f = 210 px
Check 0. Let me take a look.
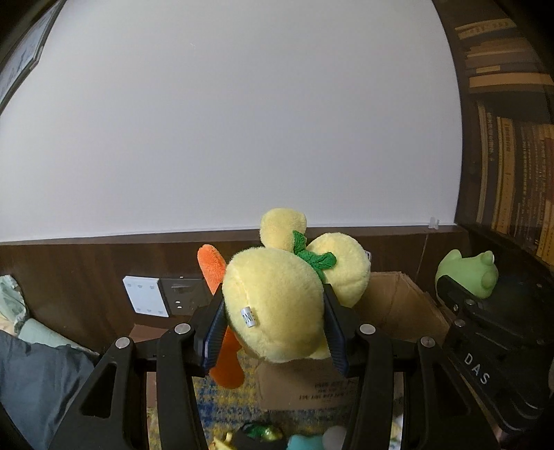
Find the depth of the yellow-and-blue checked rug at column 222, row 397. Looks like 24.8 centimeters.
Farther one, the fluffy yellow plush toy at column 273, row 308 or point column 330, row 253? Point column 330, row 253, I'd say.
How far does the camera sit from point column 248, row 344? Its depth is about 8.3 centimeters.
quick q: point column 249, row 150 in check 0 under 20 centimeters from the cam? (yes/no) No.
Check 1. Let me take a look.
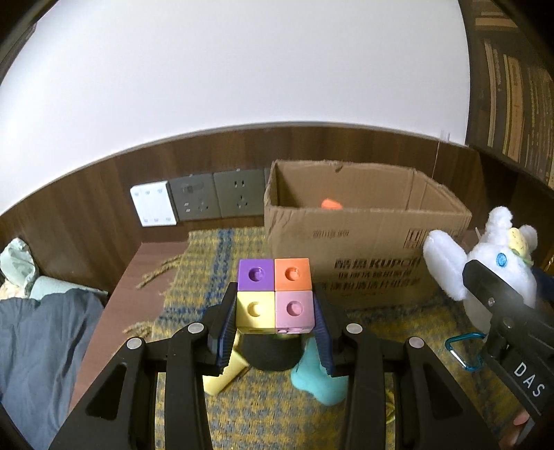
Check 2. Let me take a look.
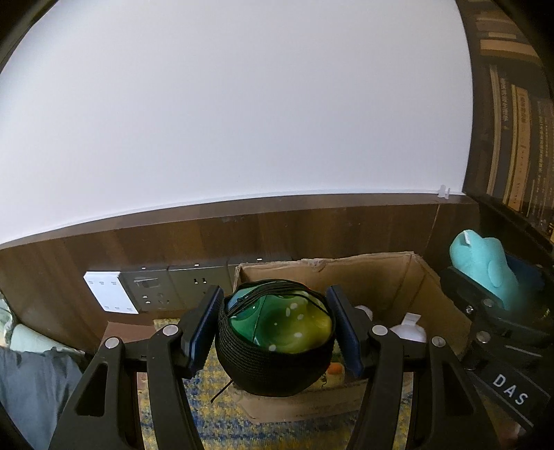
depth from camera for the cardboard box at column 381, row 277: It's about 25.6 centimeters away.
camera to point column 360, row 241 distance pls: 27.5 centimeters or so.
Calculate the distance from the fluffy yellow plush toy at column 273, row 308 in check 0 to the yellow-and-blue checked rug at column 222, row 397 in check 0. Just about 28.3 centimeters.
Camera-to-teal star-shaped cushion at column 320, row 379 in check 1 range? Around 17.0 centimeters.
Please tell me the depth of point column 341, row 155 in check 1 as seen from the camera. Its depth is about 31.3 centimeters.
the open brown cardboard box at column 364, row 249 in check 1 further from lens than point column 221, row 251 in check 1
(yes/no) No.
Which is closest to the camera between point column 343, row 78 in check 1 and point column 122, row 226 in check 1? Point column 343, row 78 in check 1 sits closer.
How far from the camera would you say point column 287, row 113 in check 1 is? It's 31.2 centimeters away.
